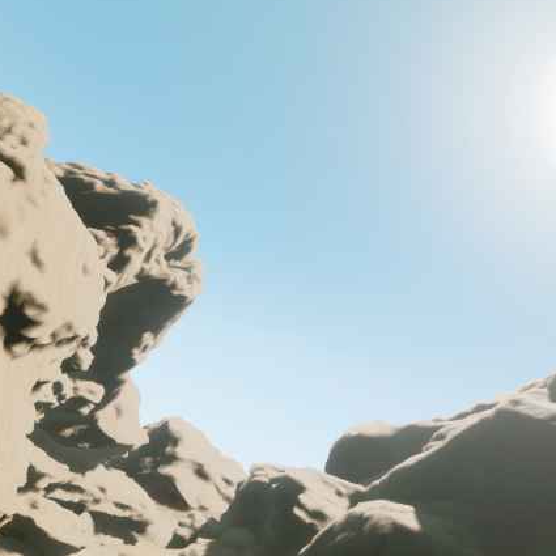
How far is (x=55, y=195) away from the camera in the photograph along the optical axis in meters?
27.9

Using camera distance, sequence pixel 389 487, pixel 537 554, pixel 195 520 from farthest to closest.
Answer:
pixel 195 520 → pixel 389 487 → pixel 537 554

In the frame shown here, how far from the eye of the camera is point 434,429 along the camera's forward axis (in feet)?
217

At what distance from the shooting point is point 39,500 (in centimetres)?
4473

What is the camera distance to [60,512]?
45701mm

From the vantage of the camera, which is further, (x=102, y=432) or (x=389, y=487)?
(x=102, y=432)

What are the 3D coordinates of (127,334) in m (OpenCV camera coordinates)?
(-21.85, 8.03, 57.61)

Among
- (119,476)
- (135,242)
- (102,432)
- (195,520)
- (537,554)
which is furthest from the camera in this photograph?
(119,476)

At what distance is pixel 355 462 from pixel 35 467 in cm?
5085

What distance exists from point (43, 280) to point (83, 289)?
160 inches

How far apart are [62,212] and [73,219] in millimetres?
1240

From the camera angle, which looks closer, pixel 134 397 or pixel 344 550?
pixel 344 550

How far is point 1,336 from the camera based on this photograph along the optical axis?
888 inches

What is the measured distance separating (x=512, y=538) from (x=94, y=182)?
55.5m

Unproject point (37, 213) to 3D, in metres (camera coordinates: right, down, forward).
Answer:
(-15.35, -4.08, 24.63)

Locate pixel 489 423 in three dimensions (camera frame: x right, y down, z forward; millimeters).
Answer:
(23424, 16425, 51504)

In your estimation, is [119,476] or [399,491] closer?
[399,491]

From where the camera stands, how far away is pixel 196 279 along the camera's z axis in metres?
63.4

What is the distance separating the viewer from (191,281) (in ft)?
204

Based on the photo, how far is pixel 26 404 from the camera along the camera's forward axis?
26.7 m

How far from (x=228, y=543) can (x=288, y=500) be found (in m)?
8.80

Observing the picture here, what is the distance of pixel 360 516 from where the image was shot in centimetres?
4250

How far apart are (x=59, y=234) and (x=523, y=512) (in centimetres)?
4841
